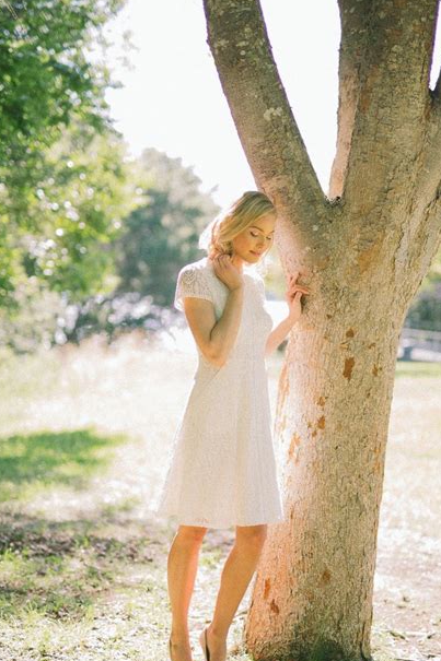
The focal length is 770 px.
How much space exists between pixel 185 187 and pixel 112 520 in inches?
1303

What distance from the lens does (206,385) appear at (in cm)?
343

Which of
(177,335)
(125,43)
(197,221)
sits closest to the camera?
(125,43)

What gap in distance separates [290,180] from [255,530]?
1.60 m

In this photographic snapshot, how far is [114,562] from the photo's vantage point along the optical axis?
5.49 m

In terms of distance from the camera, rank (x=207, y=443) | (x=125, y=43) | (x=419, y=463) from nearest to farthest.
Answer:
(x=207, y=443) → (x=125, y=43) → (x=419, y=463)

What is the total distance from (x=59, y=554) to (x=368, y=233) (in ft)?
11.4

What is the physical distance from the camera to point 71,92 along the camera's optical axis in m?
8.23

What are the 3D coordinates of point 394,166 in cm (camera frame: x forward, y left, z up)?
(347, -78, 74)

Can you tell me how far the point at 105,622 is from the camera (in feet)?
13.8

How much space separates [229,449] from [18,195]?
9622 mm

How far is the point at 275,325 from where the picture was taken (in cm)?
391

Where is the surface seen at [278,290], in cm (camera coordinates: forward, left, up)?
(3792, -287, 200)

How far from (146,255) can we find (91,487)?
30073 millimetres

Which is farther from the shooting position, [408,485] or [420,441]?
[420,441]

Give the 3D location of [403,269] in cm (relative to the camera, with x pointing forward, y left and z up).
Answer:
(358, -85, 29)

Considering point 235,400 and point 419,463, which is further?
point 419,463

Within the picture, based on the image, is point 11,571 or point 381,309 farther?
point 11,571

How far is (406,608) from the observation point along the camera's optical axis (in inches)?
188

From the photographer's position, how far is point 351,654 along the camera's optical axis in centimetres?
368

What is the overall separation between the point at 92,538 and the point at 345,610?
2.93m

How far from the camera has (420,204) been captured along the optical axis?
3.57 meters

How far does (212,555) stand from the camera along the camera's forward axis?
5913 millimetres
